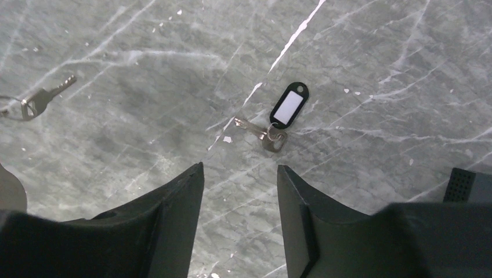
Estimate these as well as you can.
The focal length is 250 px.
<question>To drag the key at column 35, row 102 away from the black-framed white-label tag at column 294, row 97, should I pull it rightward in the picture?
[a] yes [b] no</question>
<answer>b</answer>
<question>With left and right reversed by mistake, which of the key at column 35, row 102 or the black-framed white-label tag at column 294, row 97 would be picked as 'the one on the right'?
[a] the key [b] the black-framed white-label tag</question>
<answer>a</answer>
